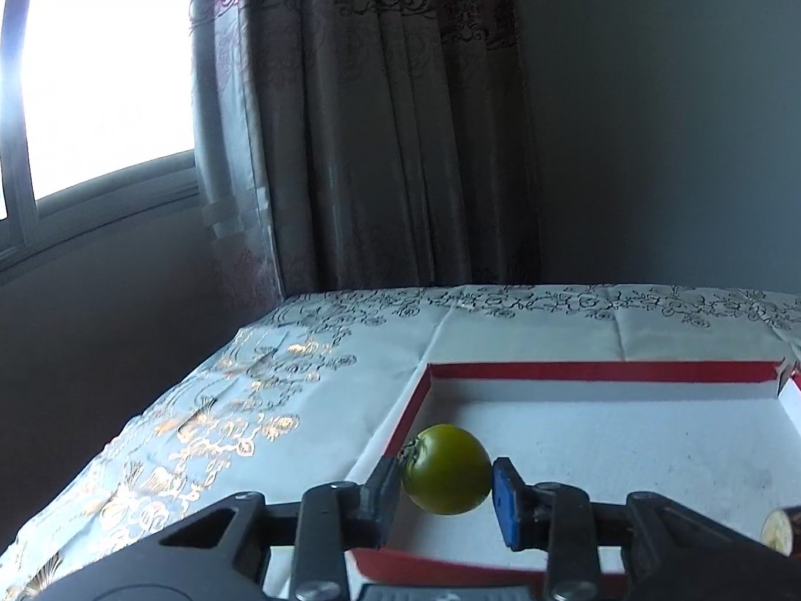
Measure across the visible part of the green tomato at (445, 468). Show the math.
True span ~ 3.2 cm
Endpoints: (445, 424), (445, 514)
Span in the image = 514 - 424 = 90 px
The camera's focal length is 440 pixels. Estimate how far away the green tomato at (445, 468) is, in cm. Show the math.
Distance = focal length * true span / span in the image = 440 * 3.2 / 90 = 15.6 cm
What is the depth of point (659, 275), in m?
1.110
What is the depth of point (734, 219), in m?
0.916
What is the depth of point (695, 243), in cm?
101.0
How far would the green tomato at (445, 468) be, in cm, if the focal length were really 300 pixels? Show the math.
Distance = focal length * true span / span in the image = 300 * 3.2 / 90 = 10.7 cm
